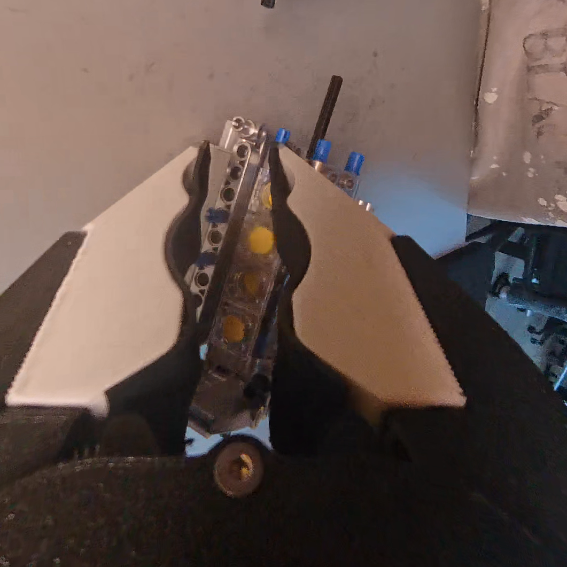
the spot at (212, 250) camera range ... 15.1 centimeters
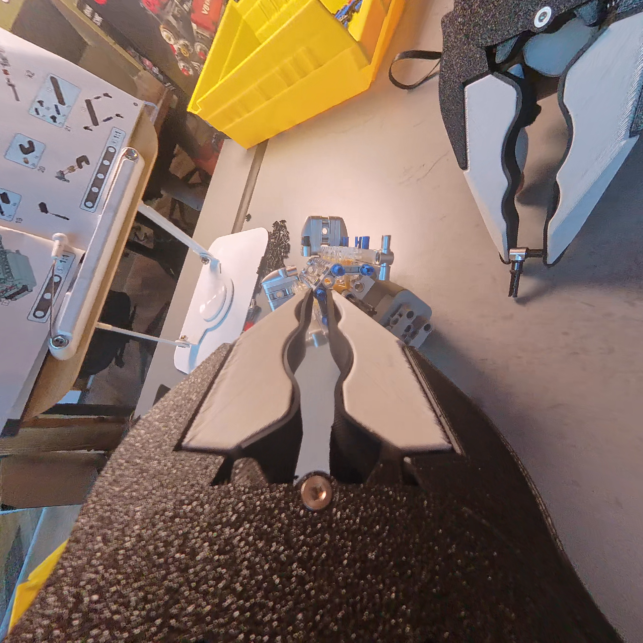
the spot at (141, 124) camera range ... 29.3 centimeters
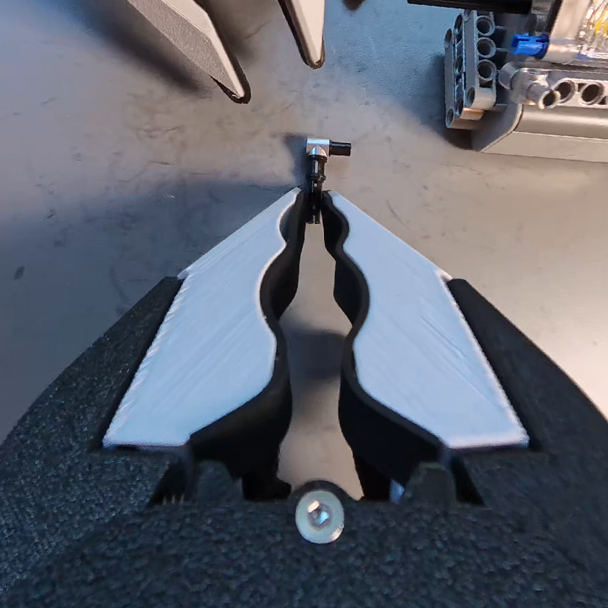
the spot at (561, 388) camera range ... 7.3 centimeters
